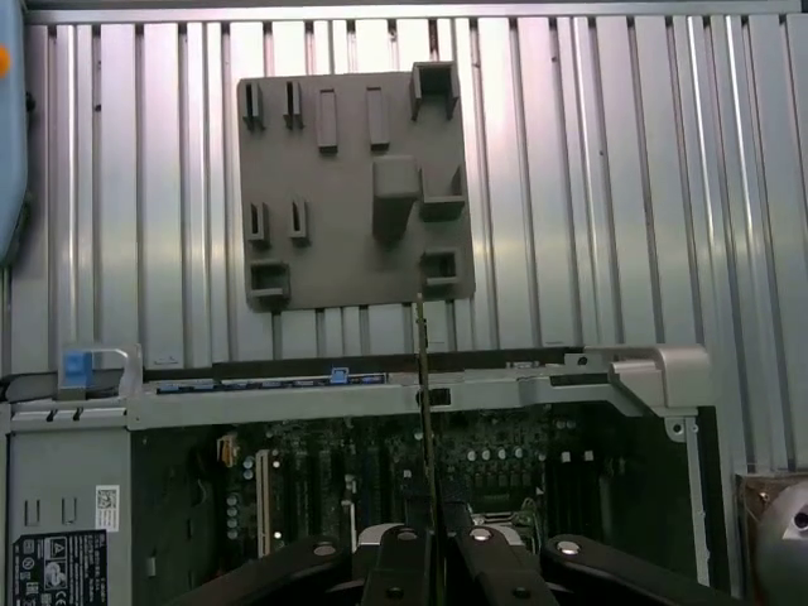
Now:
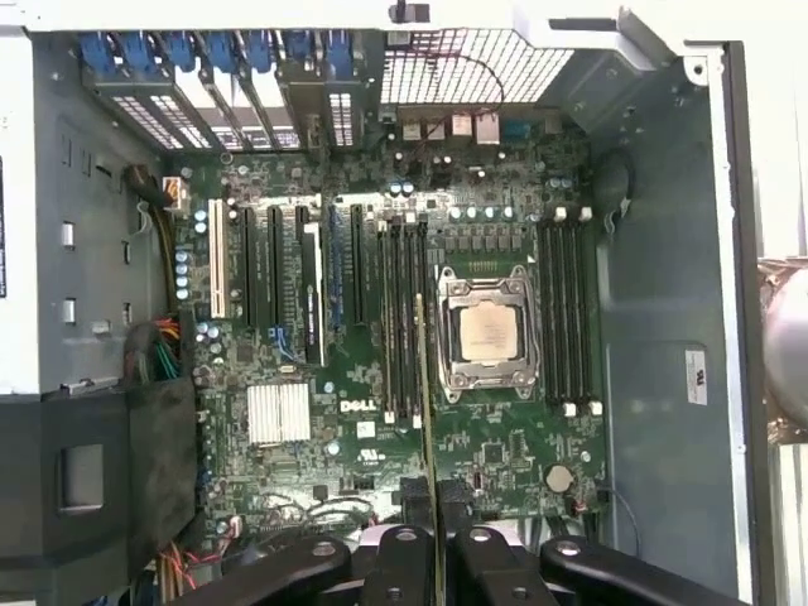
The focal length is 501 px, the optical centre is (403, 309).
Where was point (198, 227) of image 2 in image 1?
[246, 474]
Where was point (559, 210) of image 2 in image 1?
[564, 454]
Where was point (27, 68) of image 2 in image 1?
[127, 454]
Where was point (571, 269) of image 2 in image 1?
[575, 500]
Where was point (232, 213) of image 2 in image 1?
[276, 463]
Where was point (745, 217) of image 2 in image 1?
[719, 561]
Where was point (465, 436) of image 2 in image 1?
out of view
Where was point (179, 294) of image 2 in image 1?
[230, 535]
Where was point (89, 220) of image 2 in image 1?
[165, 533]
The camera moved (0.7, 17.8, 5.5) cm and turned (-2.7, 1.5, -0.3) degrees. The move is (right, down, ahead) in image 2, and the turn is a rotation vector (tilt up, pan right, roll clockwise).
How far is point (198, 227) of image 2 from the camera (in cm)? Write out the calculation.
Same point in image 1: (246, 474)
Lens distortion: small
With the camera's turn undone = (246, 474) rotated by (2.7, -1.5, 0.3) degrees = (233, 449)
Parallax in y = 449 - 227 = 222 px
Pixels from centre = 449 - 309 = 140 px
Depth = (focal length × move down - pixels from centre × move ahead) / parallax = (501 × 17.8 - 140 × 5.5) / 222 = (8917.8 - 770) / 222 = 8147.8 / 222 = 36.7 cm
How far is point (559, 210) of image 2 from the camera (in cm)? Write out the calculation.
Same point in image 1: (564, 454)
Lens distortion: small
With the camera's turn undone = (564, 454) rotated by (2.7, -1.5, 0.3) degrees = (547, 428)
Parallax in y = 428 - 210 = 218 px
Pixels from centre = 428 - 309 = 119 px
Depth = (focal length × move down - pixels from centre × move ahead) / parallax = (501 × 17.8 - 119 × 5.5) / 218 = (8917.8 - 654.5) / 218 = 8263.3 / 218 = 37.9 cm
